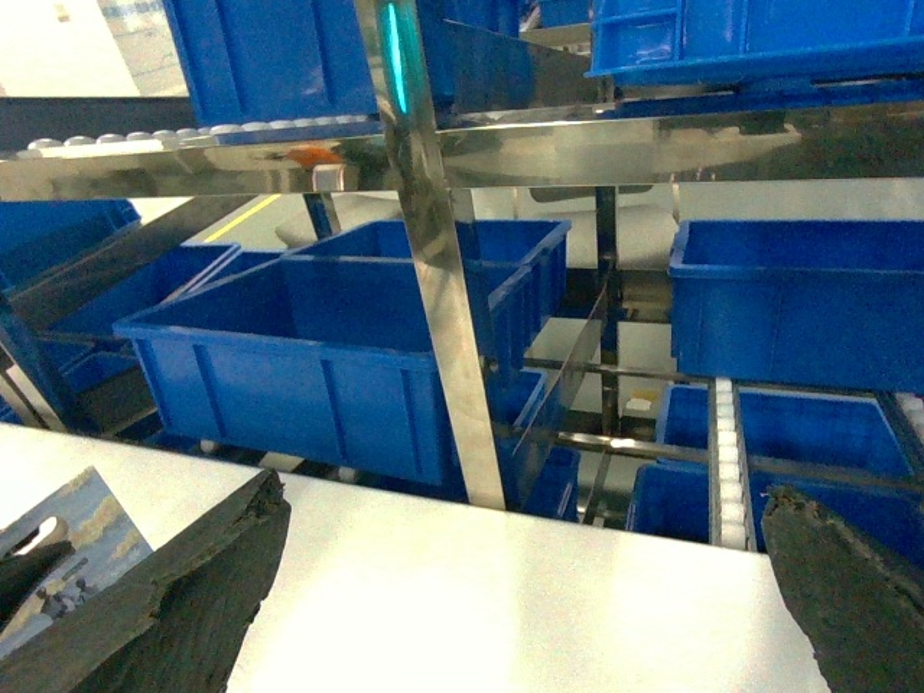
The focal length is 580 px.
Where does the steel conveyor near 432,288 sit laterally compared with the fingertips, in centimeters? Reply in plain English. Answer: Lining my fingers up with the steel conveyor near 432,288 takes a sideways move of 4.2 cm to the left.
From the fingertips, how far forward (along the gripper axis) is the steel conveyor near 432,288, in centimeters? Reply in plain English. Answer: The axial distance from the jaws to the steel conveyor near 432,288 is 30.6 cm.
